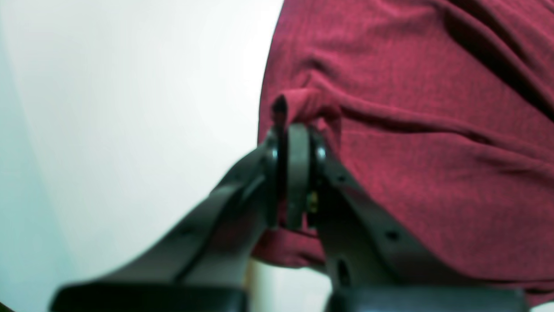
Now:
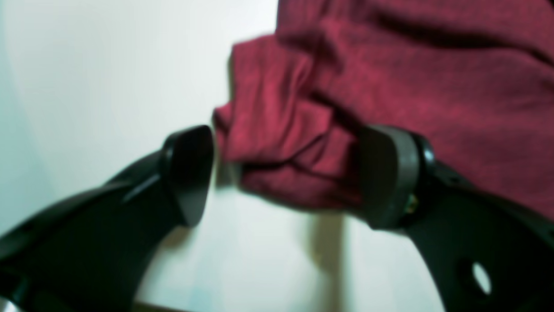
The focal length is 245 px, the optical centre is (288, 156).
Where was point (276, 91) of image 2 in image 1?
hidden
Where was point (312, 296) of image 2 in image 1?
out of view
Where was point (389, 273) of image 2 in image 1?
out of view
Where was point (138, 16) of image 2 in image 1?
[151, 116]
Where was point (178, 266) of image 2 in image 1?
out of view
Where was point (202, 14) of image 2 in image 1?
[201, 113]
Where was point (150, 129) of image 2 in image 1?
[157, 205]
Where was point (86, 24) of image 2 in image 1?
[109, 123]
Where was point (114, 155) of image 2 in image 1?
[126, 227]
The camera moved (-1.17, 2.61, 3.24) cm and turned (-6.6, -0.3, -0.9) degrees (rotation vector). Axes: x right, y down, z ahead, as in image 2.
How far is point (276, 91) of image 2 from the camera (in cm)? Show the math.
Same point in image 1: hidden, so can't triangulate
Estimated depth ≈ 11.0 cm
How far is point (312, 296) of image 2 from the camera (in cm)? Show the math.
Same point in image 1: out of view, so can't triangulate
Estimated depth ≈ 13.4 cm
